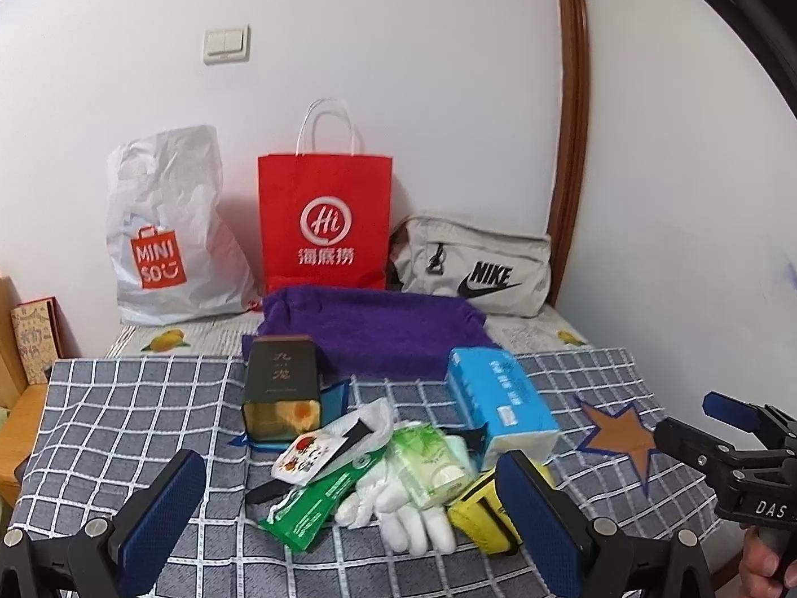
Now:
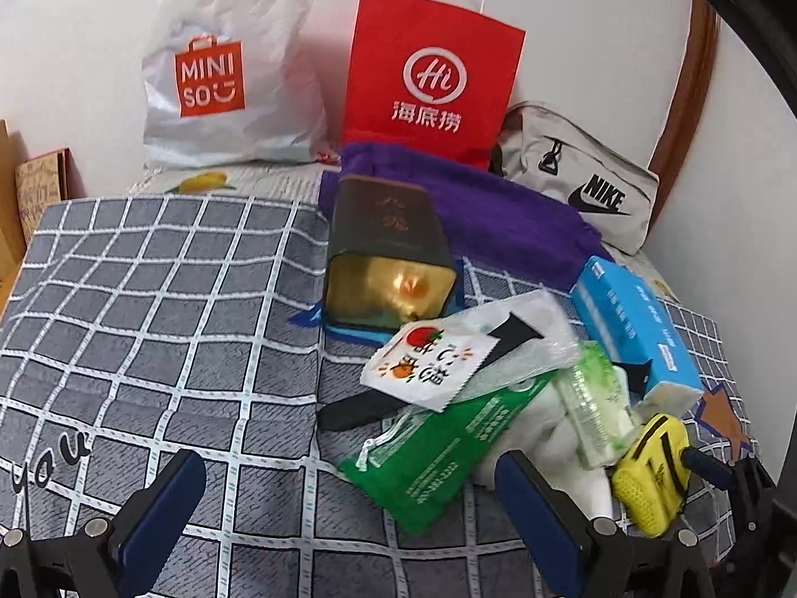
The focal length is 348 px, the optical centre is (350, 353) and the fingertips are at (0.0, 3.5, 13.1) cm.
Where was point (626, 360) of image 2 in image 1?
[475, 425]
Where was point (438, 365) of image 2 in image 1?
[309, 460]
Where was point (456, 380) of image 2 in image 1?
[316, 467]
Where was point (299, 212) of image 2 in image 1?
[232, 365]
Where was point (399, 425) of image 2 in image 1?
[288, 496]
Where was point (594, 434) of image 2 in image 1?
[414, 486]
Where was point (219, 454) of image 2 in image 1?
[193, 519]
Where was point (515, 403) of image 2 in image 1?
[356, 475]
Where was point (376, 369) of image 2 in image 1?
[278, 466]
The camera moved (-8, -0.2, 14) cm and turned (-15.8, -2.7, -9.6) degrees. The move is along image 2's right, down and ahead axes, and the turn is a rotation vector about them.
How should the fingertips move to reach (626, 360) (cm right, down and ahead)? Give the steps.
Same point in image 1: (475, 425)
Lens distortion: too large to triangulate
Depth ≈ 21.7 cm
Right of the camera ≈ 22.5 cm
Down from the camera ≈ 0.6 cm
From the fingertips = (right, down, depth) − fingertips = (22.5, 0.6, 21.7) − (0.0, 3.5, 13.1) = (22.5, -2.9, 8.6) cm
Between the fingers? no
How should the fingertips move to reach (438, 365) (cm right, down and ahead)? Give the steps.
Same point in image 1: (309, 460)
Lens distortion: small
Without the rotation = (309, 460) rotated by (15.8, 2.7, 9.6) degrees = (318, 354)
Parallax in x = 318 − 438 = -120 px
Pixels from centre = 318 − 350 = -32 px
Depth = (focal length × move right − pixels from centre × move ahead) ÷ parallax = (348 × (-8) − (-32) × 14) ÷ (-120) = (-2784 − (-448)) ÷ (-120) = -2336 ÷ (-120) = 19.5 cm
Right of the camera = (x − centre x) × depth ÷ focal length = (438 − 350) × 19.5 ÷ 348 = 4.9 cm
Down from the camera = (y − centre y) × depth ÷ focal length = (365 − 353) × 19.5 ÷ 348 = 0.7 cm
From the fingertips = (right, down, depth) − fingertips = (4.9, 0.7, 19.5) − (0.0, 3.5, 13.1) = (4.9, -2.8, 6.4) cm
Between the fingers? no
